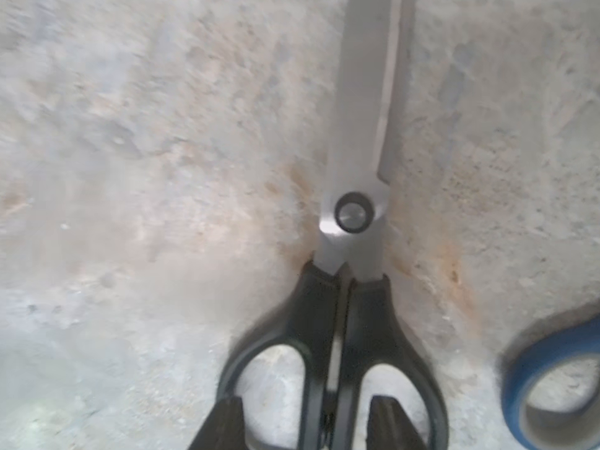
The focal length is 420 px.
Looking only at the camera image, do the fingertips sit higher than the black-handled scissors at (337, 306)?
no
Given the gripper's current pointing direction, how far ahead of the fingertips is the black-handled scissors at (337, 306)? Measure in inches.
0.8
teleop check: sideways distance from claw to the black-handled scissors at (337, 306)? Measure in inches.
right: 0.3
